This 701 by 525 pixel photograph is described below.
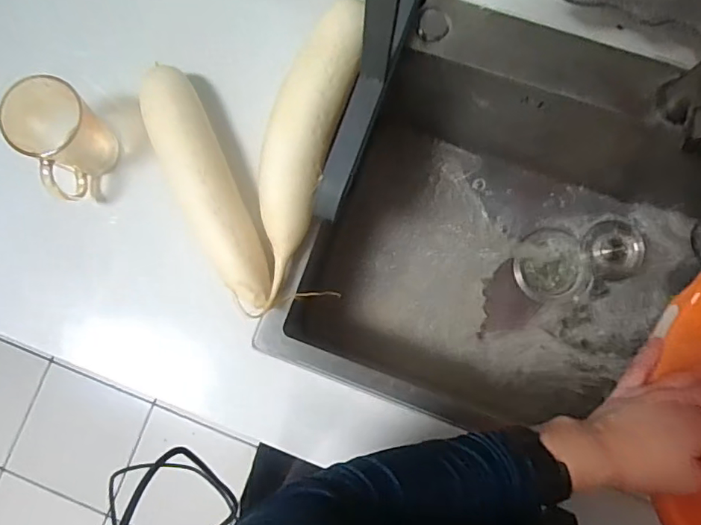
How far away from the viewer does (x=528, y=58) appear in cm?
59.4

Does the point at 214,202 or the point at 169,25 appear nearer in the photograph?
the point at 214,202

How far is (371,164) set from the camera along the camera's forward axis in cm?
74.6

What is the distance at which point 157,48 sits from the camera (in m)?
0.65

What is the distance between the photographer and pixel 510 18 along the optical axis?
58.3 cm

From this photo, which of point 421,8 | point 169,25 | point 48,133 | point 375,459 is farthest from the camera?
point 169,25

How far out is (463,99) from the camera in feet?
2.15

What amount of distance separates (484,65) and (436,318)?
0.34 metres

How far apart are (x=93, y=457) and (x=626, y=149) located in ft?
5.26

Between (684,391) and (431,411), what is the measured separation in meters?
0.22

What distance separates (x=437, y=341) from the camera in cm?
73.6

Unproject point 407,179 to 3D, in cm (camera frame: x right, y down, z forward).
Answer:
(8.3, -12.4, 76.9)

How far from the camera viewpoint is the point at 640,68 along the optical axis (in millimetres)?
583

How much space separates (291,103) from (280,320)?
0.22 m

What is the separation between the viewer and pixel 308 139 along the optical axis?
0.48m

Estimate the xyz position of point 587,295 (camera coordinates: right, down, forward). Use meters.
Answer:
(0.335, 0.047, 0.752)

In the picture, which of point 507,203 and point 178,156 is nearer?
point 178,156

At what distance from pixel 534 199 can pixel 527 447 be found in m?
0.47

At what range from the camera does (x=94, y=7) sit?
0.61 metres

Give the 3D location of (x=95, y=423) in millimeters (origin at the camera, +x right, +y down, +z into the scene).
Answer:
(-780, 495, 1503)

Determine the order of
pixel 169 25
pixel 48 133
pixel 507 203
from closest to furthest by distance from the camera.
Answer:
pixel 48 133 → pixel 169 25 → pixel 507 203

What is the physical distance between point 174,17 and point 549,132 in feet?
1.81

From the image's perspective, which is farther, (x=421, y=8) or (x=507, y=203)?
(x=507, y=203)
